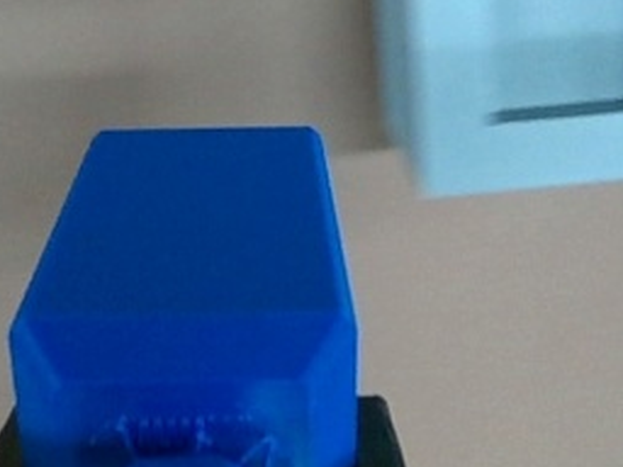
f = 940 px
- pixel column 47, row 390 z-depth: 125 mm
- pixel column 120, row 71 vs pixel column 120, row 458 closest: pixel column 120, row 458
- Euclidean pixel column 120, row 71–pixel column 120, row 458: 229 mm
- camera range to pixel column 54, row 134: 341 mm
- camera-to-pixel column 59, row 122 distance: 339 mm
